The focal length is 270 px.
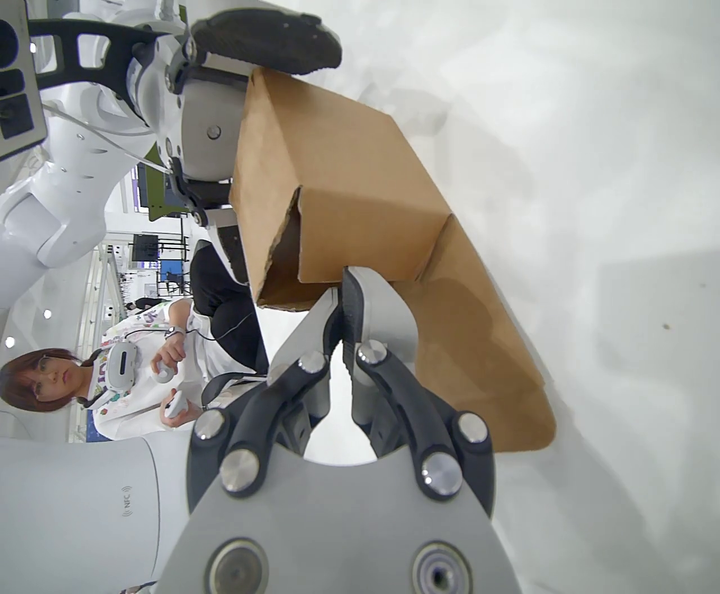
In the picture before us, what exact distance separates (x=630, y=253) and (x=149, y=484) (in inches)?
21.83

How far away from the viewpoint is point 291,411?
0.07 m

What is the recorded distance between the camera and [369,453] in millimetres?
196

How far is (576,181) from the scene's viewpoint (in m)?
0.08

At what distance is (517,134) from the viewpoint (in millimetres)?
98

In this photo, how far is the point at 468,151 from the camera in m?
0.12

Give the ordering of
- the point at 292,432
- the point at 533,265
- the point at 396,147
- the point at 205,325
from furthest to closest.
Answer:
1. the point at 205,325
2. the point at 396,147
3. the point at 533,265
4. the point at 292,432

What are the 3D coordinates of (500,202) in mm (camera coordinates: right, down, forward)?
(56, -33, 105)

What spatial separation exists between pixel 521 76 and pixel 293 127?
8.6cm

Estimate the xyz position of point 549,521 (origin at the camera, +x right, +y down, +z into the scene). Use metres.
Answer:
(0.073, 0.091, 0.094)

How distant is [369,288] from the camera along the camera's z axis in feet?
0.33

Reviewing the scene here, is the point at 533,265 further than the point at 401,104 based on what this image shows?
No

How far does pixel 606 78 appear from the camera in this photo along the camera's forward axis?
74mm

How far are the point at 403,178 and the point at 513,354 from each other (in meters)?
0.09

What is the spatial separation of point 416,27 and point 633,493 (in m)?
0.21

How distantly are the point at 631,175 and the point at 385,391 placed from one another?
95 millimetres

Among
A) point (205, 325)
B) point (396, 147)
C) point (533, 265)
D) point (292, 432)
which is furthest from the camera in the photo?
point (205, 325)

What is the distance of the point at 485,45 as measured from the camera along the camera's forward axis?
4.06 inches

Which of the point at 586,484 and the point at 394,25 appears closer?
the point at 586,484

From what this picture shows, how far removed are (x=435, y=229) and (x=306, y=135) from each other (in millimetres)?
67

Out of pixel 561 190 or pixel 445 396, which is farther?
pixel 445 396

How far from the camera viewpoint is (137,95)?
0.14 m

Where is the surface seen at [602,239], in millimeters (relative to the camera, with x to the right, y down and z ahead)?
(75, -14, 79)
